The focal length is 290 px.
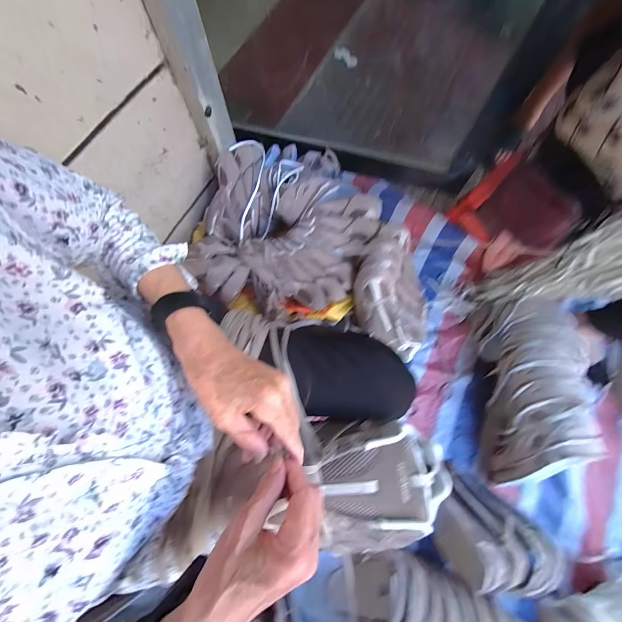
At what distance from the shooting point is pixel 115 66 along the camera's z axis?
507 millimetres

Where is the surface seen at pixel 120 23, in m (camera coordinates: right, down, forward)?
(-0.320, -0.484, 0.485)

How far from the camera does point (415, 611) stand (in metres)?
0.528

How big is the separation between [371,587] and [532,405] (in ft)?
1.755

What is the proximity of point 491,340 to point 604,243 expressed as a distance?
325mm

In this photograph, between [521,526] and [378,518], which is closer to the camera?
[378,518]

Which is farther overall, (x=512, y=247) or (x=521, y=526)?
(x=512, y=247)

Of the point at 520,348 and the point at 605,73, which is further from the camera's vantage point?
the point at 520,348

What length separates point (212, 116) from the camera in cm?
69.4

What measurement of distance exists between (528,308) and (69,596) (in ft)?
3.111

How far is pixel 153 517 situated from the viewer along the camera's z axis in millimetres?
285

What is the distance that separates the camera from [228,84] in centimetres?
92.2

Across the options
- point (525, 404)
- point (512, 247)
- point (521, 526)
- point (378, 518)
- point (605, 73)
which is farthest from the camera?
point (512, 247)

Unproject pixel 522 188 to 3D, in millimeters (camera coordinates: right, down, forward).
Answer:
(574, -331, 781)

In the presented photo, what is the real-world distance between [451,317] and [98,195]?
0.885 m

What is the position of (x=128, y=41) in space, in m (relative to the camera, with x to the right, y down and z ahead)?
(-0.322, -0.476, 0.508)

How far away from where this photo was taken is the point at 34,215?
8.50 inches

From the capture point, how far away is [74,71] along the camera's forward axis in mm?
453

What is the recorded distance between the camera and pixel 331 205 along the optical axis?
818 mm

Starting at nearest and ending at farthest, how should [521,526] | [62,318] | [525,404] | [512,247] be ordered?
1. [62,318]
2. [521,526]
3. [525,404]
4. [512,247]

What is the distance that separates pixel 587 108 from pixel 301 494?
1.955 ft

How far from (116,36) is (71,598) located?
748 mm

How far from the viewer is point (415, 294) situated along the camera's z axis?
775 mm
